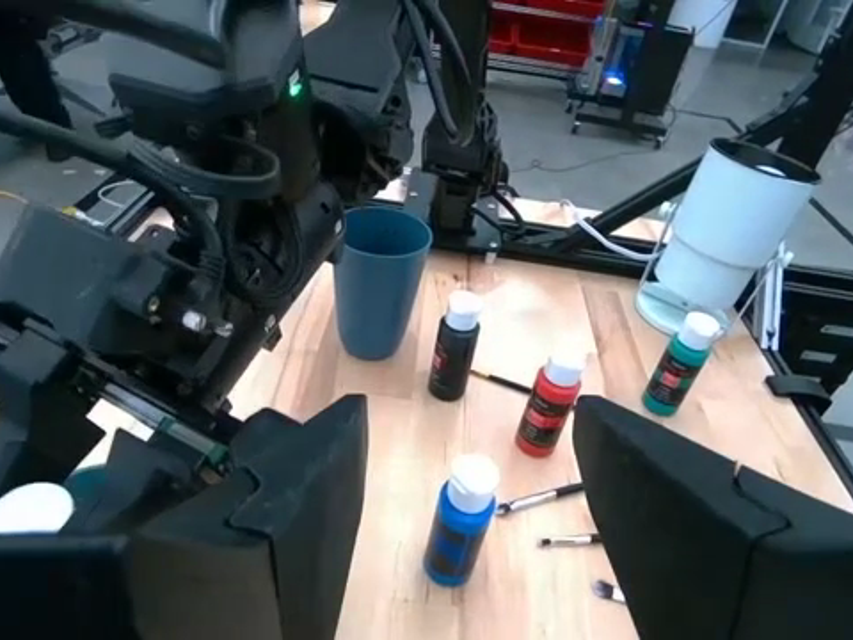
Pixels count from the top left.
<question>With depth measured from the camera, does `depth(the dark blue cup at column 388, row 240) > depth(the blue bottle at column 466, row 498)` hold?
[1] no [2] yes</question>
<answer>2</answer>
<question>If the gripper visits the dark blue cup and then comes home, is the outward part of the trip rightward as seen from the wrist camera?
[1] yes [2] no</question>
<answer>2</answer>
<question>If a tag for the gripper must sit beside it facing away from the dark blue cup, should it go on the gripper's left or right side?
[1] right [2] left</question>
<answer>1</answer>
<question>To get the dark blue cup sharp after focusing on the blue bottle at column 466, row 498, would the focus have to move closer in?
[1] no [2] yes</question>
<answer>1</answer>
